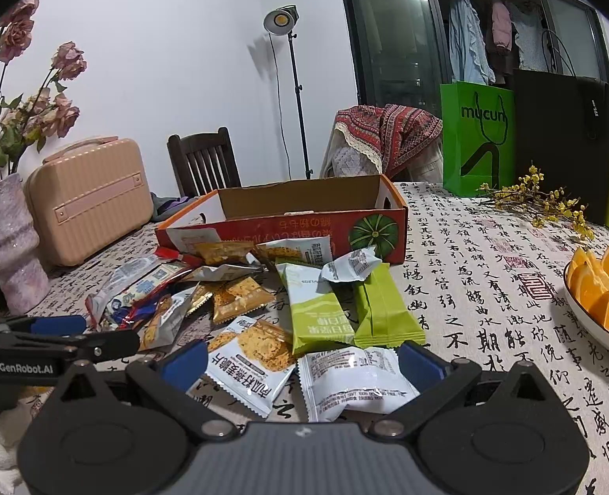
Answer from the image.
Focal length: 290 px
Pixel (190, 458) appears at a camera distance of 1.6 in.
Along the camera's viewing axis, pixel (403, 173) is 49.8 in out.
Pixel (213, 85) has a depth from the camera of 48.3 in.
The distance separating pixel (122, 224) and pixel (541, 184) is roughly 37.9 in.
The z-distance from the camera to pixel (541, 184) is 18.9 in.
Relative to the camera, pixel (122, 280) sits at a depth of 11.4 in.
